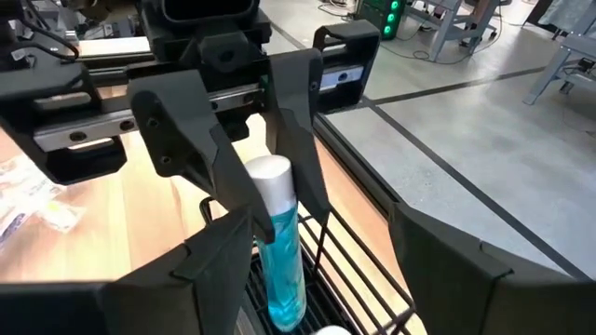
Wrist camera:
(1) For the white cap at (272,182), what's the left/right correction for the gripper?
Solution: 0.02 metres to the left to line up with the white cap at (272,182).
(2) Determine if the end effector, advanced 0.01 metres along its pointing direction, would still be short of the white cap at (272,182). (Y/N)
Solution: Y
